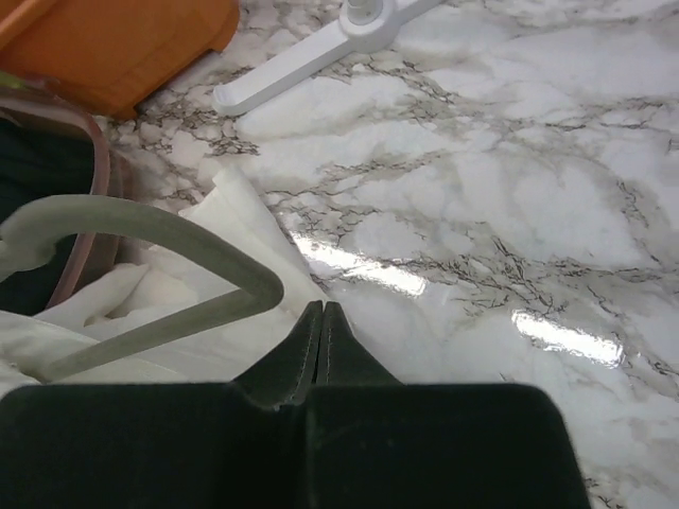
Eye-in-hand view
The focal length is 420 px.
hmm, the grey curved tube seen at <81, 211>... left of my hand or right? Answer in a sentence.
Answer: Compared with the jaws, the grey curved tube seen at <81, 211> is off to the left.
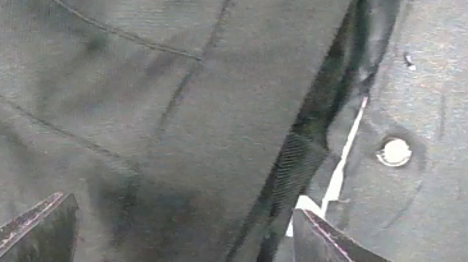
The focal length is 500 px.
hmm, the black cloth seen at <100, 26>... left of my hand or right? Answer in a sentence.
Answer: Compared with the jaws, the black cloth seen at <100, 26> is off to the left.
